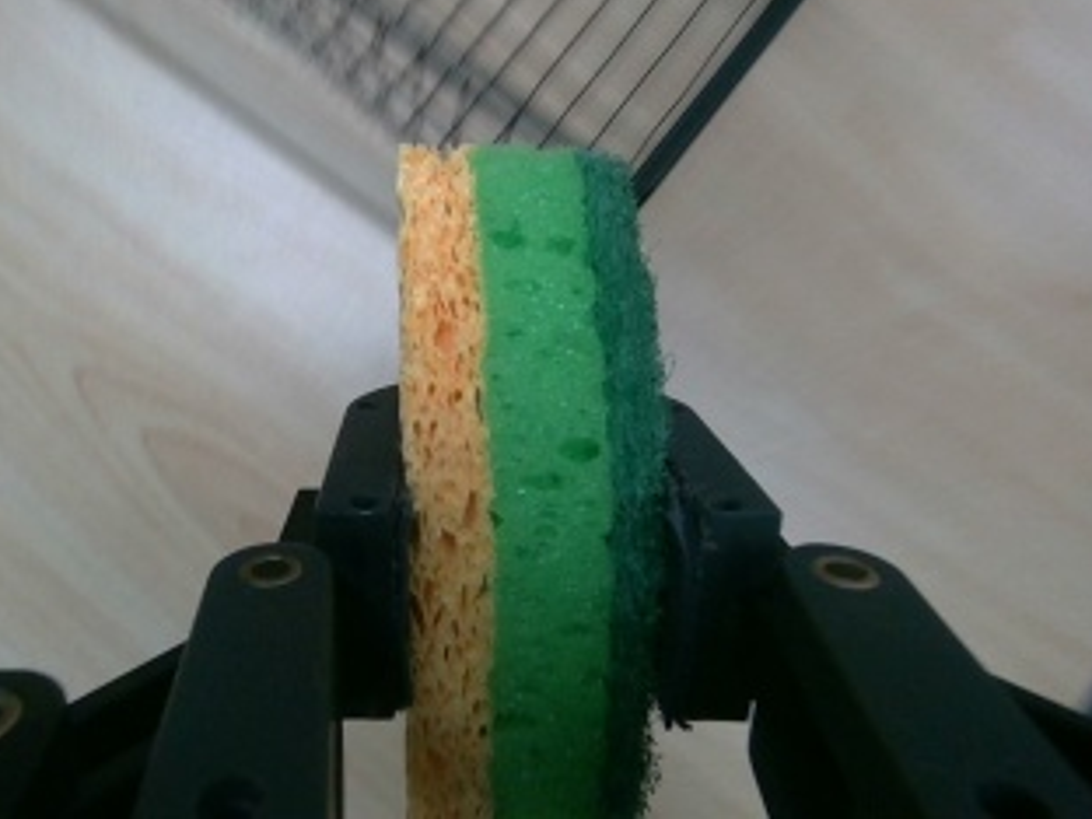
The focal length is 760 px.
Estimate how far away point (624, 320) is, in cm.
8.1
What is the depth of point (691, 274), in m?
0.244
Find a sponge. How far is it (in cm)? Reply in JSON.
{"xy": [530, 372], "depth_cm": 7.9}
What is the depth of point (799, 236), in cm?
24.7
